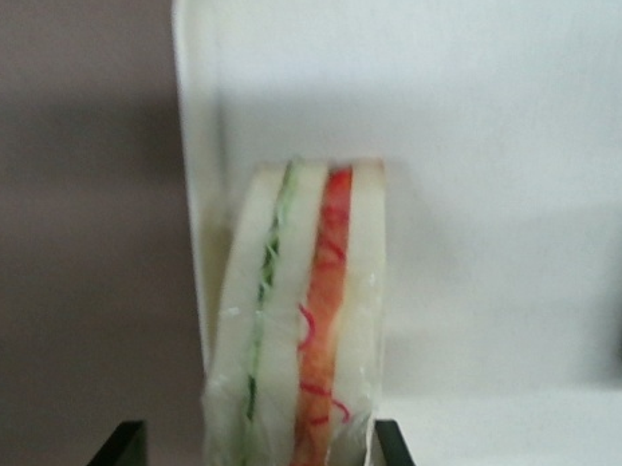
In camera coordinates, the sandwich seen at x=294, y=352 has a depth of 13.3 cm.
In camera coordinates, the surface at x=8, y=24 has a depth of 19.3 cm.
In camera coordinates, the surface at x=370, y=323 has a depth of 13.8 cm.
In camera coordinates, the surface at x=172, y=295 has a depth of 22.0 cm.
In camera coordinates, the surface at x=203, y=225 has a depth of 20.5 cm.
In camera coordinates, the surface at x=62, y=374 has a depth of 23.5 cm.
